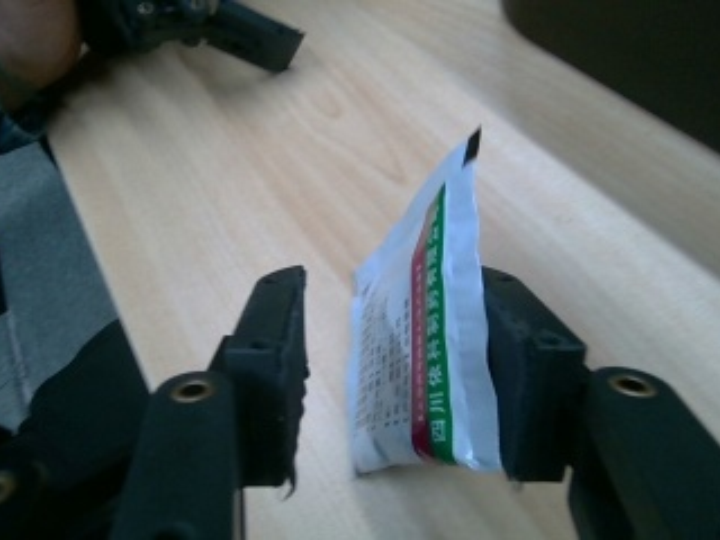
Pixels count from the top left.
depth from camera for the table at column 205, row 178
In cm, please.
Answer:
Roughly 22.1cm.
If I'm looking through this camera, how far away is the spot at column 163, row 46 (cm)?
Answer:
Roughly 27.7cm from the viewpoint.
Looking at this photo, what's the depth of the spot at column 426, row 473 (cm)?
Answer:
The depth is 14.4cm.
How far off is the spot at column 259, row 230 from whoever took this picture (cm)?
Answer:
Close to 19.9cm.
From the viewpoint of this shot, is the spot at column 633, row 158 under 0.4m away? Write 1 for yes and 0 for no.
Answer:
1
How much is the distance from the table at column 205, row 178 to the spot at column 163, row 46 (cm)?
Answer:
approx 11.2cm
